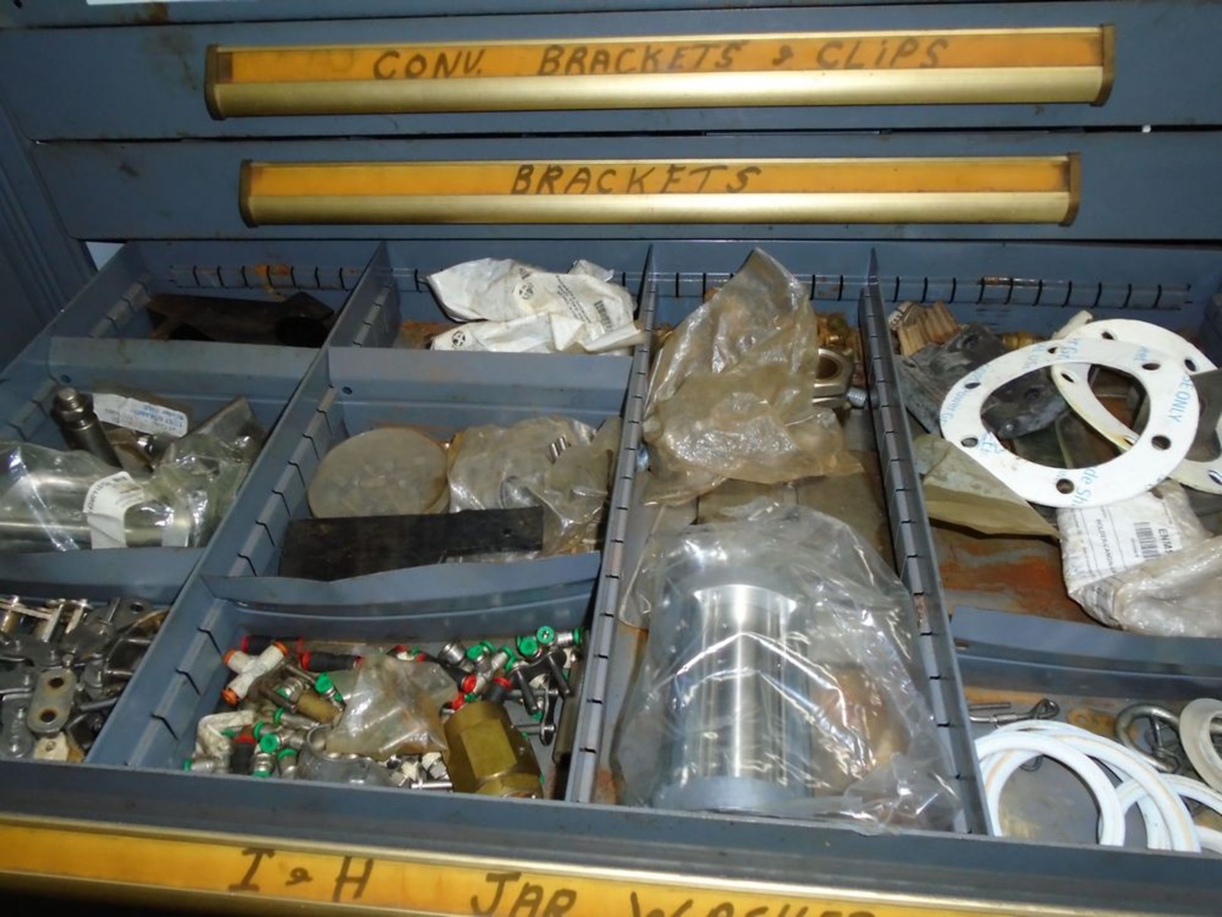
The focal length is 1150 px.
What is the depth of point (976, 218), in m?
0.839
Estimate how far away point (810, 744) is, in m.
0.654
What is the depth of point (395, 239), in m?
0.951
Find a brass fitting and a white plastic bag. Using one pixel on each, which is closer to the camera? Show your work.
Brass fitting: at (490, 753), depth ≈ 69.9 cm
White plastic bag: at (534, 309), depth ≈ 91.8 cm
Comparison: 69.9 < 91.8
Closer: brass fitting
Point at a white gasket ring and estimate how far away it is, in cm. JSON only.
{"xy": [1099, 477], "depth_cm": 78.7}
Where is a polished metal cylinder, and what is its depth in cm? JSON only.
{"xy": [732, 702], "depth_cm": 64.7}
